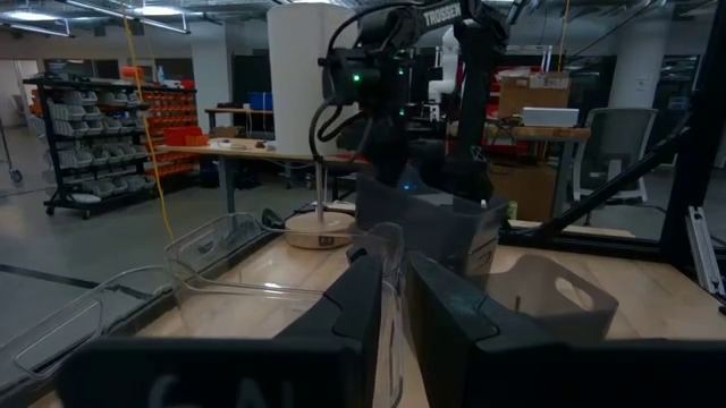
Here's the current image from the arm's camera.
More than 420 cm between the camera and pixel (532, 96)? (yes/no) no
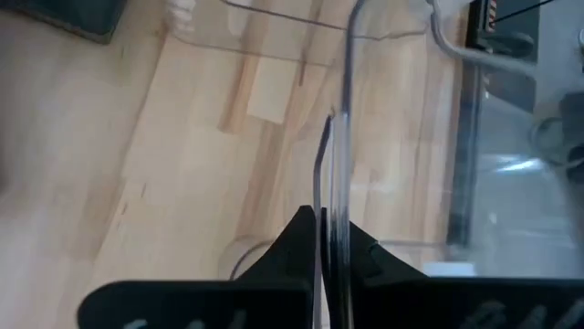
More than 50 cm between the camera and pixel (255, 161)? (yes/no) no
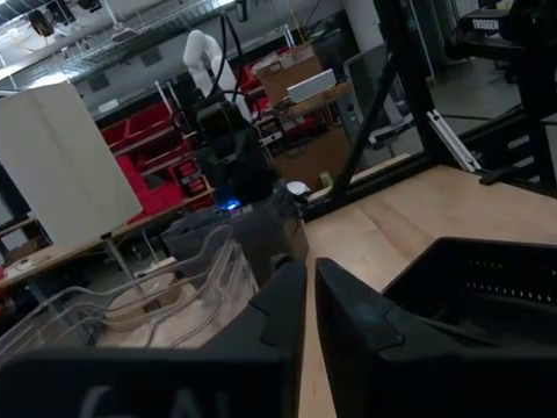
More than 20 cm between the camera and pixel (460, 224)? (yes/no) yes
